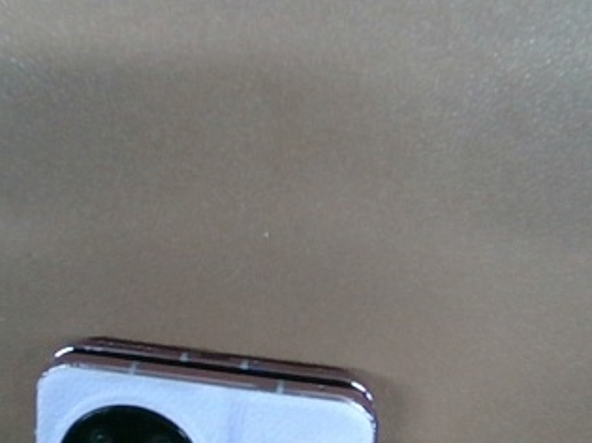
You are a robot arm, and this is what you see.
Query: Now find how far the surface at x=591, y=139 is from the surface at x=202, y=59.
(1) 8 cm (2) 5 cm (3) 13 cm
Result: (1)
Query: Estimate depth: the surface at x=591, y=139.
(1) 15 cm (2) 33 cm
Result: (1)
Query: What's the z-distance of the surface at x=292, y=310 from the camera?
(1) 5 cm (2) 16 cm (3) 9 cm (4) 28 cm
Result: (2)
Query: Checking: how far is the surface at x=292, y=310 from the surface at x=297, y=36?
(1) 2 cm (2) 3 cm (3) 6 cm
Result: (3)
